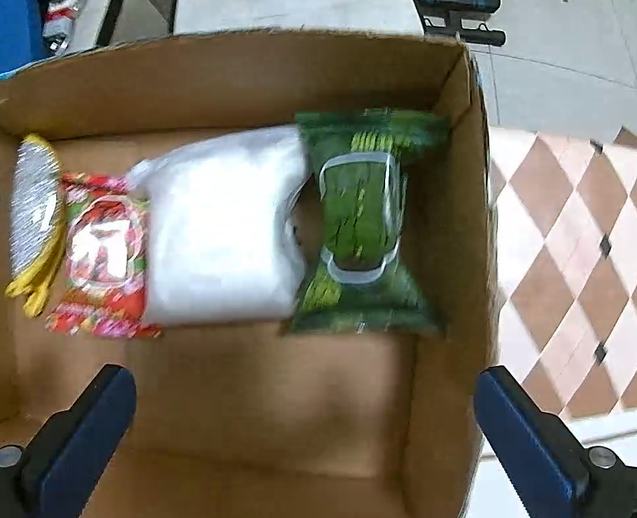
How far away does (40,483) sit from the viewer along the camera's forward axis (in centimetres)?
5.4

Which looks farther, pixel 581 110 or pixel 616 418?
pixel 581 110

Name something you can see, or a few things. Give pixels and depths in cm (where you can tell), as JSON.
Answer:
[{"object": "silver-and-yellow pack", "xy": [31, 212], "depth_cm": 26.8}, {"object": "white pack", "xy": [223, 232], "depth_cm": 23.5}, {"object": "red pack", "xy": [101, 259], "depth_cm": 26.3}, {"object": "open cardboard box", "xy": [445, 398]}, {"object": "pink-and-brown diamond cloth", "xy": [591, 252], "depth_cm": 28.5}, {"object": "green pack", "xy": [366, 232], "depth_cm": 21.6}]

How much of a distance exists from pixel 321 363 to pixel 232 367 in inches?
2.59

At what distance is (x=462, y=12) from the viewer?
3.383 feet

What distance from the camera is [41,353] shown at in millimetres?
293

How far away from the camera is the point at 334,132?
0.718ft

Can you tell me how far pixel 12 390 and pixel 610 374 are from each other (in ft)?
1.76

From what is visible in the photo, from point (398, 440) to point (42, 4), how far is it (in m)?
1.04

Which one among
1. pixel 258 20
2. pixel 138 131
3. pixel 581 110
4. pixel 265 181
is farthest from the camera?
pixel 581 110

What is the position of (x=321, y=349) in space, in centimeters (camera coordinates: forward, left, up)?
(28.5, -0.3, -6.4)

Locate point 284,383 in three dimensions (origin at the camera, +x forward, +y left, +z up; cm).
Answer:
(28.6, 2.4, -9.0)

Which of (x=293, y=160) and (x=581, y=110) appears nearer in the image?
(x=293, y=160)

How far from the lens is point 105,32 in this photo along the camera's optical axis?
2.212 ft

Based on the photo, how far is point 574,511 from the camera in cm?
5.4

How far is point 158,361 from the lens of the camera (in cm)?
29.0

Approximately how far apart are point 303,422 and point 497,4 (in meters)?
1.22

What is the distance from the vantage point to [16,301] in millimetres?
295
